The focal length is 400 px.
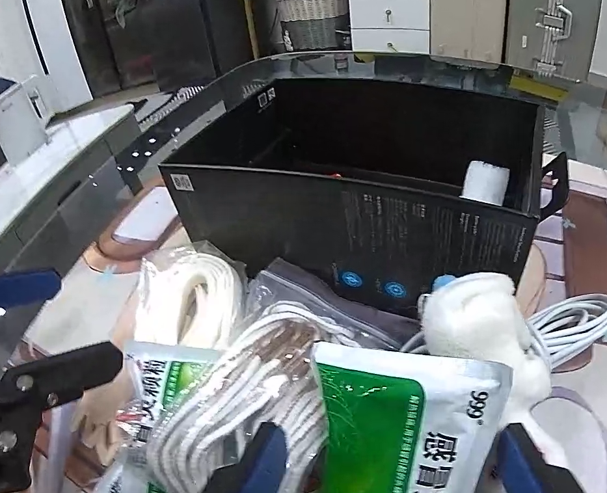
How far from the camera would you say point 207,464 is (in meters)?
0.119

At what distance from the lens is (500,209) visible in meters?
0.125

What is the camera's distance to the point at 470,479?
0.091m

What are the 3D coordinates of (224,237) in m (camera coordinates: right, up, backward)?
(-0.042, 0.006, -0.210)

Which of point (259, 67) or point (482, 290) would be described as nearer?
point (482, 290)

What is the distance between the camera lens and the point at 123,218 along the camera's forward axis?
31.5 centimetres

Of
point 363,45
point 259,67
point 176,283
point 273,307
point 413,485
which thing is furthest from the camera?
point 363,45

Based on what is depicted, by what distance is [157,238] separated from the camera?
279 mm

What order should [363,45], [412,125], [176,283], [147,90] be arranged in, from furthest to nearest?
[147,90], [363,45], [412,125], [176,283]

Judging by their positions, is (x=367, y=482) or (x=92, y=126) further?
(x=92, y=126)

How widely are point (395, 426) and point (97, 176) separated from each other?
0.441 meters

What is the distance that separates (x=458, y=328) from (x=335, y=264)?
8.6cm

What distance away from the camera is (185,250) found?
0.225 metres

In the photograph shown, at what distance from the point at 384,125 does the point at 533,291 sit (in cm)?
13.9

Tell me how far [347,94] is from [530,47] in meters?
1.467

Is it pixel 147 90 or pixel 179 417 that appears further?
pixel 147 90

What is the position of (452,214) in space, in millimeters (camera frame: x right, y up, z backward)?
(52, 13, -136)

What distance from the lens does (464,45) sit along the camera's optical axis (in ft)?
4.627

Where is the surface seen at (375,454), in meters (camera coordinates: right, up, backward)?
(0.020, -0.061, -0.106)

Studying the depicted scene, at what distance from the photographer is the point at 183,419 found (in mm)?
128

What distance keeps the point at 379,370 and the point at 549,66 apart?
1641 millimetres

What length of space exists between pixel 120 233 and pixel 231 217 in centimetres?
15.3

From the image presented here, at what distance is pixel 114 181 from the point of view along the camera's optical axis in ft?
1.412
